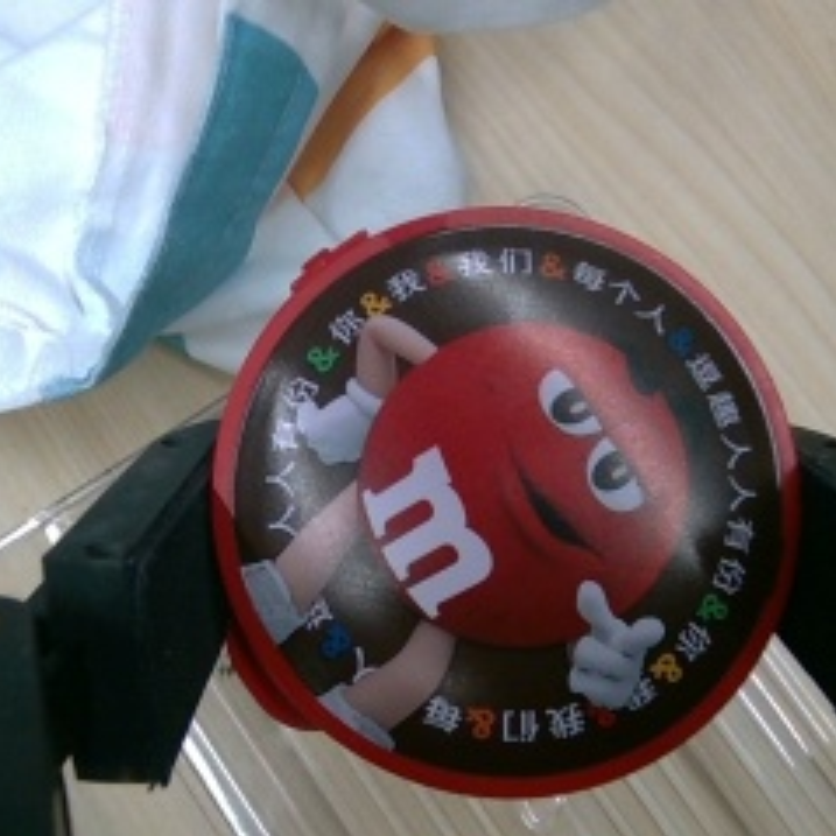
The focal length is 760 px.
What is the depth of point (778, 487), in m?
0.08
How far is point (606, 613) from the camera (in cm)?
7.8
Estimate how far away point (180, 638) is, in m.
0.07
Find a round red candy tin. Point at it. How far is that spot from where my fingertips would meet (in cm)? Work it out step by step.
Where the fingertips would meet: at (481, 463), depth: about 11.2 cm
Round red candy tin: at (501, 501), depth: about 7.8 cm
Ahead = object depth - fingertip depth = 7.8 - 11.2 = -3.4 cm
Right of the fingertips: about -0.1 cm
Down from the fingertips: about 0.2 cm
Distance = sqrt(ahead^2 + right^2 + down^2) = sqrt((-3.4)^2 + (-0.1)^2 + 0.2^2) = 3.4 cm
